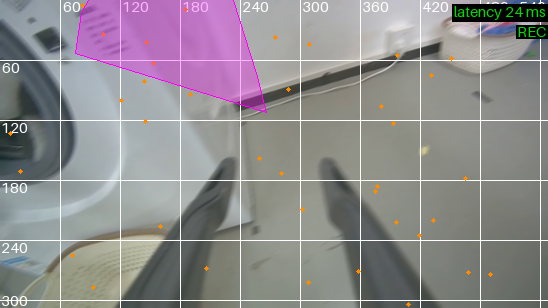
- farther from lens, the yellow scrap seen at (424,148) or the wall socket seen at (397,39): The wall socket
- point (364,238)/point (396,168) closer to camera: Point (364,238)
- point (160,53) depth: 10 inches
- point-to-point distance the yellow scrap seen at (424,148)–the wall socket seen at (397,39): 18 inches
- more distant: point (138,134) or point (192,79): Point (192,79)
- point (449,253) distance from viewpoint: 16 inches
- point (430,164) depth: 21 inches
